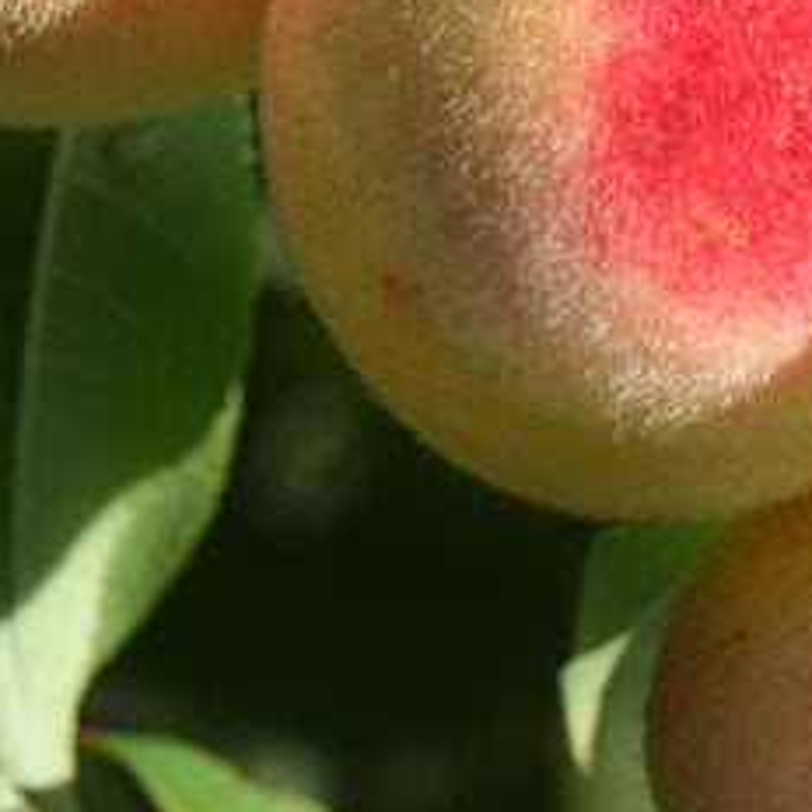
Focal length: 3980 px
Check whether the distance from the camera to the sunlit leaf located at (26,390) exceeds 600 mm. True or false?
false
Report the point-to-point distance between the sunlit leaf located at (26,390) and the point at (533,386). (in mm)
about 102 mm
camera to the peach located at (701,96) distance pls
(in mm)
about 260 mm
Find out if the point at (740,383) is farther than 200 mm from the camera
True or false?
true
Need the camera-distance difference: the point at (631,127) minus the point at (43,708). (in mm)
about -88 mm
